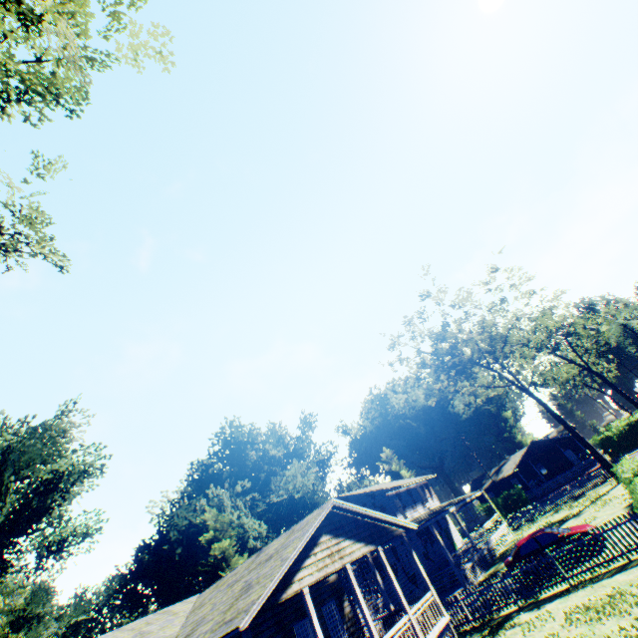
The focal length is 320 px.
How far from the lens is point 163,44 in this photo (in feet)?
20.0

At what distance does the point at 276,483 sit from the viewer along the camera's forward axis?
4578 centimetres

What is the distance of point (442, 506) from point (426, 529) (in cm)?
307

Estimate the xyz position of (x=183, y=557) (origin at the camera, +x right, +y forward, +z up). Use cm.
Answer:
(-1667, 3938, -2947)

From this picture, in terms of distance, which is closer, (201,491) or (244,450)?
(201,491)

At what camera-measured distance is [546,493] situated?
47500 millimetres

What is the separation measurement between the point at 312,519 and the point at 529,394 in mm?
28954

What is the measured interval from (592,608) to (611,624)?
139 centimetres

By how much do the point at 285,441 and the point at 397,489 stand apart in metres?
26.1

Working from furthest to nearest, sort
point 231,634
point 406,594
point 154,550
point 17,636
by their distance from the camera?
1. point 17,636
2. point 154,550
3. point 406,594
4. point 231,634

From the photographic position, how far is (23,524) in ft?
99.0

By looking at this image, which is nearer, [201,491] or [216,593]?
[216,593]

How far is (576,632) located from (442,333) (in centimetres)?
2394

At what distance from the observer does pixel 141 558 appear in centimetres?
3825

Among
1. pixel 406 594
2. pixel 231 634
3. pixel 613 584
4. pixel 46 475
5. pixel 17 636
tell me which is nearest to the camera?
pixel 231 634

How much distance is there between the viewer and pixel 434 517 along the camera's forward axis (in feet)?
78.4

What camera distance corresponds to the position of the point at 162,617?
576 inches

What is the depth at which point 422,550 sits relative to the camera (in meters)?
28.5

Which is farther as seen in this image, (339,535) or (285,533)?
(285,533)

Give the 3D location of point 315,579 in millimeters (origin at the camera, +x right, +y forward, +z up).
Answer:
(-122, 11195, -9149)

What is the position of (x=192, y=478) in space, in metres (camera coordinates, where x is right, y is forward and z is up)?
(-18.22, 46.09, -23.12)

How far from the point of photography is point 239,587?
11.7m

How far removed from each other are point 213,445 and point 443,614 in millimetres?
40916
